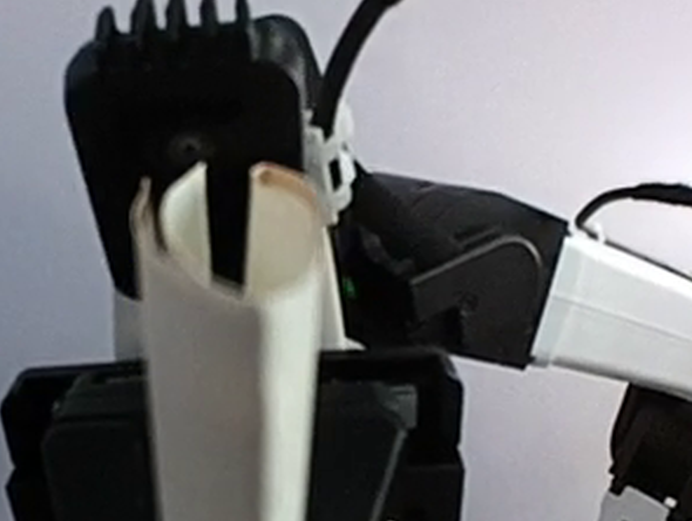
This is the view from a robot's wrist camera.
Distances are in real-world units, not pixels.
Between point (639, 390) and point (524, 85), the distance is 33.9 centimetres.
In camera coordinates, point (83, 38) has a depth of 68.1 centimetres.
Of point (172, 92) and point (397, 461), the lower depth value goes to point (172, 92).
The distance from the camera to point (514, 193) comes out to 67.5 centimetres.
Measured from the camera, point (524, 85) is 68.9 centimetres away.
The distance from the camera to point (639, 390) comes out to 43.9 centimetres.
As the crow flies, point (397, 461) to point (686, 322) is 26.0 centimetres.
